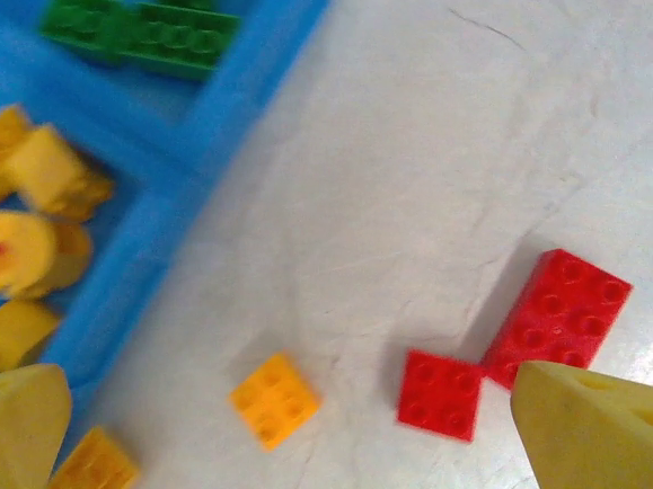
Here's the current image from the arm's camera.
Sliding a ruler held flat across the picture from its top edge downward, which of the red lego at (568, 303) or the yellow-orange lego at (275, 401) does the ruler reach first?
The red lego.
On a round trip from its current spot to the red lego at (568, 303) and back, does the gripper's return leg head left in the camera view?
Yes.
A robot computes the horizontal offset from the red lego at (568, 303) to the yellow-orange lego at (275, 401) in image pixels, with x increasing rightward. Is that offset negative or positive?
Negative.
